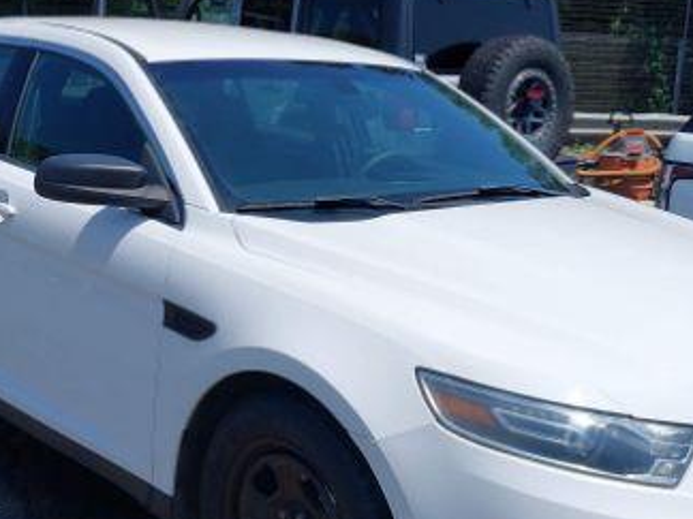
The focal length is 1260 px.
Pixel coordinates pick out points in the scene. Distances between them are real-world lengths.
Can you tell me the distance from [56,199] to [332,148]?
0.89 meters

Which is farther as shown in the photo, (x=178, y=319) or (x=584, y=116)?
(x=584, y=116)

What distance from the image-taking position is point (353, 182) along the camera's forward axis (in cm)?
391

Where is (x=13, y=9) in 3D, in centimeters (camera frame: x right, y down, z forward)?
(-534, -400, 2072)

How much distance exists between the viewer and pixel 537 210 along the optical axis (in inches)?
158

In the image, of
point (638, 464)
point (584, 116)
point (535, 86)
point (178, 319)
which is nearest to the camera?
point (638, 464)

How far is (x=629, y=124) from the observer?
49.3 ft

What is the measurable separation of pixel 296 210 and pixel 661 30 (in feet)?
54.0

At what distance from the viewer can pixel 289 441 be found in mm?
3081

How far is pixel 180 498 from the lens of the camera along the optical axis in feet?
11.5

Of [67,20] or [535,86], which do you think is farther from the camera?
[535,86]

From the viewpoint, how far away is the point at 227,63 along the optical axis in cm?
414

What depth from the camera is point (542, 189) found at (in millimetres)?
4316

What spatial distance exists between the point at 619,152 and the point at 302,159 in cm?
604

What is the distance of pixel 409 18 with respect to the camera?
8.61 m

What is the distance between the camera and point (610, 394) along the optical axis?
2.78 m

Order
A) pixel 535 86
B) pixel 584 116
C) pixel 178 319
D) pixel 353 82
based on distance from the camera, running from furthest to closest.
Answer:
1. pixel 584 116
2. pixel 535 86
3. pixel 353 82
4. pixel 178 319

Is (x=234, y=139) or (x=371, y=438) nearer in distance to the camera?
(x=371, y=438)

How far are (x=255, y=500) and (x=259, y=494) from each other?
0.02m

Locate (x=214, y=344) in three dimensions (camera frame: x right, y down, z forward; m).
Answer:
(-0.34, 0.22, 3.28)

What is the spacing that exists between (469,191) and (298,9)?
5411mm

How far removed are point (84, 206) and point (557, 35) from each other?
6567 mm

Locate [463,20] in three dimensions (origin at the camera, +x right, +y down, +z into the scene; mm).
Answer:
(820, -1675, 8990)
